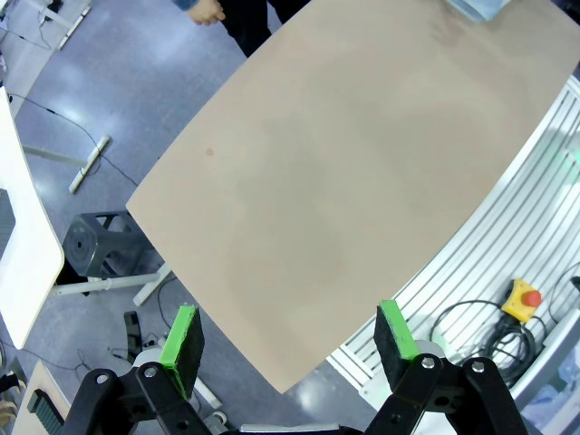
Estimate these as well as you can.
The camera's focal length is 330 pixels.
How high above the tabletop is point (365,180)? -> Point (365,180) is 0 mm above the tabletop.
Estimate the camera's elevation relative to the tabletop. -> The camera is 639 mm above the tabletop.
